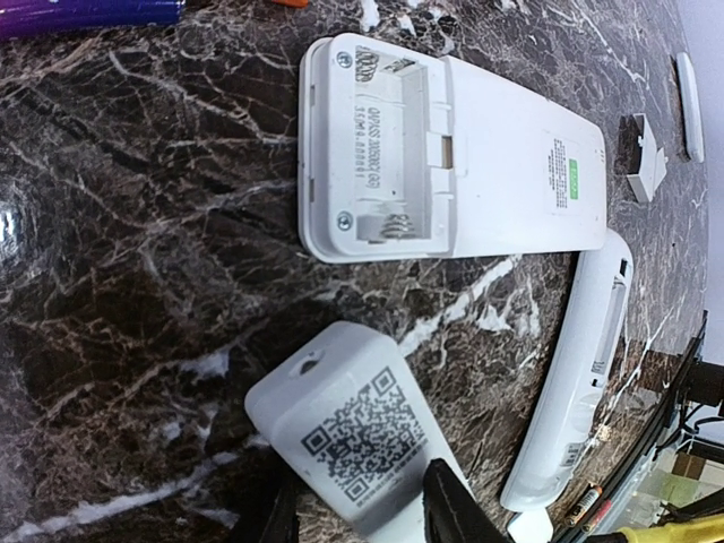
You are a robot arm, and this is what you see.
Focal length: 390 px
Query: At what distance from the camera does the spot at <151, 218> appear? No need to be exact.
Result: Roughly 0.07 meters from the viewpoint.
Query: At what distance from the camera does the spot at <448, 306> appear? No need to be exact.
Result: Roughly 0.12 meters from the viewpoint.
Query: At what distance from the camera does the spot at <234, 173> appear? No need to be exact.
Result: Roughly 0.08 meters from the viewpoint.
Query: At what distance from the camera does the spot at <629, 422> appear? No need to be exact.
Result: Roughly 0.27 meters from the viewpoint.
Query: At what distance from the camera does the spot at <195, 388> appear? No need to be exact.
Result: Roughly 0.08 meters from the viewpoint.
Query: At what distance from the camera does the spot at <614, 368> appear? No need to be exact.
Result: Roughly 0.22 meters from the viewpoint.
